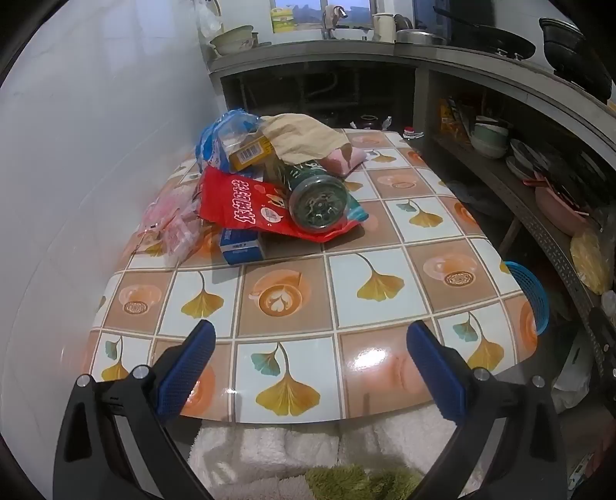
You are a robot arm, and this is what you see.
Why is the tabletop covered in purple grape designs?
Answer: It isn't; the tabletop shows yellow fan-shaped leaves and orange-brown squares with cups.
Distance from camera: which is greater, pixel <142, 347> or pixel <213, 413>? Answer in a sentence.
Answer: In this photo, of pixel <142, 347> and pixel <213, 413>, the more distant one is pixel <142, 347>.
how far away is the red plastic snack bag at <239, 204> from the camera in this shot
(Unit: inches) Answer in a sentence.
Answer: The red plastic snack bag at <239, 204> lies at roughly 10.4 in from the camera.
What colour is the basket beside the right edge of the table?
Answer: The basket is blue.
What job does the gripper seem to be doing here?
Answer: Tidying a cluttered table
